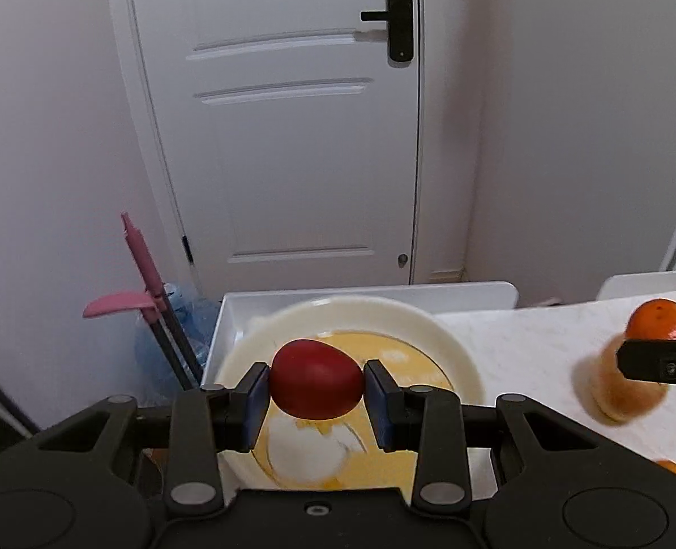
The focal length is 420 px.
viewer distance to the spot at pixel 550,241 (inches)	32.0
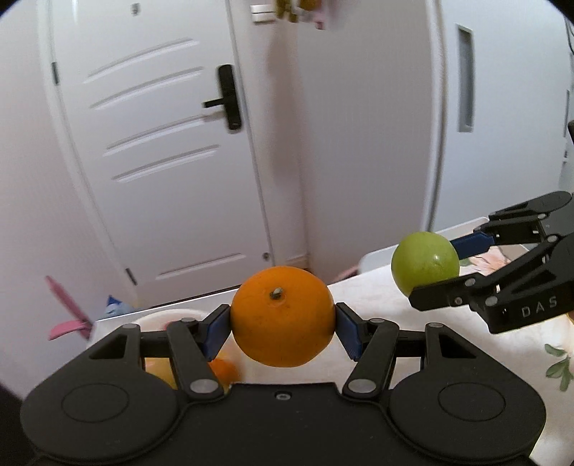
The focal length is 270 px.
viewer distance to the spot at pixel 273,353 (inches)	4.9
